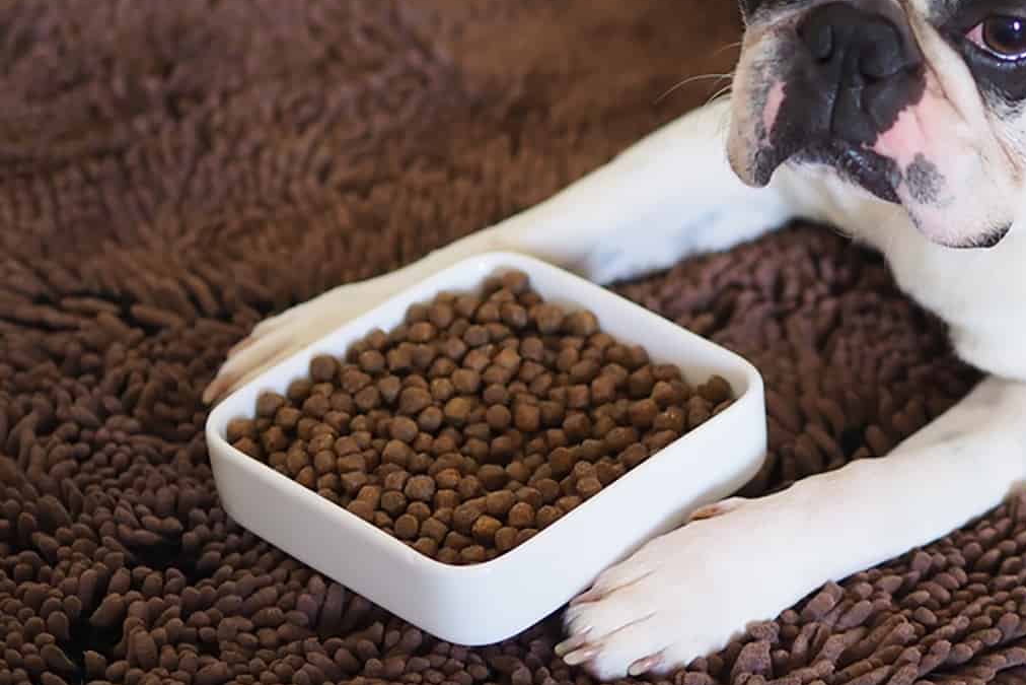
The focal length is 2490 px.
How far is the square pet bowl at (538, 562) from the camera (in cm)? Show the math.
Edges: (205, 425), (766, 446)
Actual size ≈ 16.5 cm
Size in pixels = √((766 - 205)² + (446 - 425)²) = 561 px
Depth = focal length · actual size / size in pixels = 2490 · 16.5 / 561 = 73.2 cm
